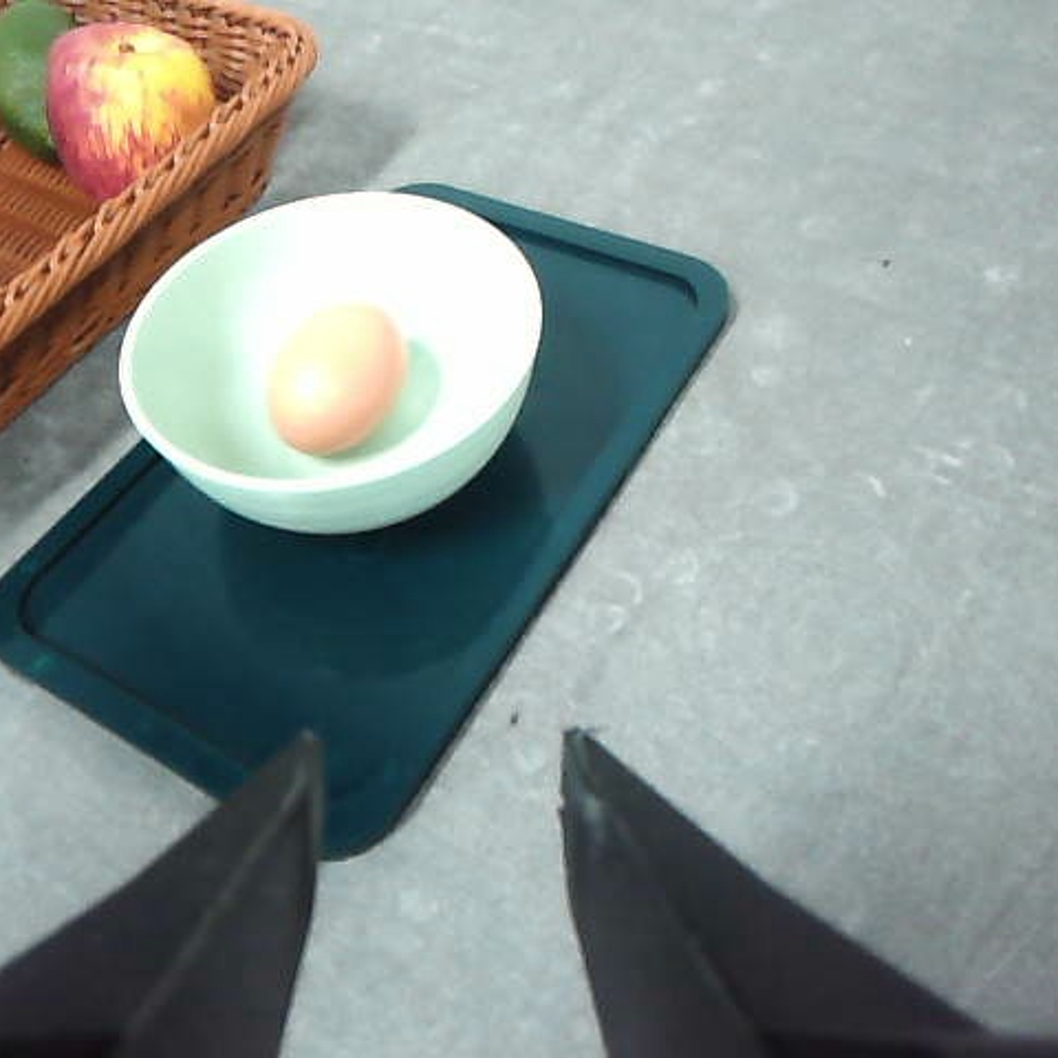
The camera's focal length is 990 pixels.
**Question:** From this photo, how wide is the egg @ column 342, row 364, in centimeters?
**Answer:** Around 4.5 centimeters

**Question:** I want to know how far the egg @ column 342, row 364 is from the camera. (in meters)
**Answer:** Around 0.339 meters

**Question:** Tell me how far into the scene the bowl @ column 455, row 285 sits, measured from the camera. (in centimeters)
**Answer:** Around 34.9 centimeters

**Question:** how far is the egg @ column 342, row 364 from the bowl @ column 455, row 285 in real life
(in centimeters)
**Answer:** Around 4.9 centimeters

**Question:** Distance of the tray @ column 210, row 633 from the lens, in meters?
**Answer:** Around 0.322 meters

